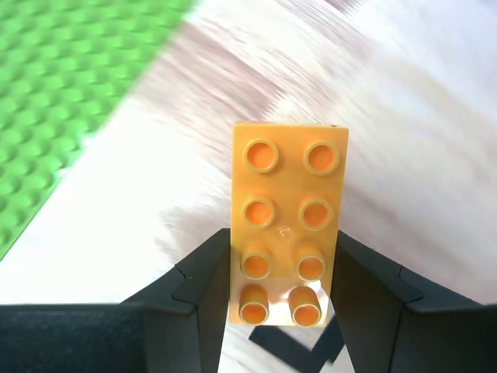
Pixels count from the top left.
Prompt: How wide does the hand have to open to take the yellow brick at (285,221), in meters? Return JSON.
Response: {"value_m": 0.032}

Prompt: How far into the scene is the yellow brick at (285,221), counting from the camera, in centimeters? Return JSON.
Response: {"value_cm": 9.2}

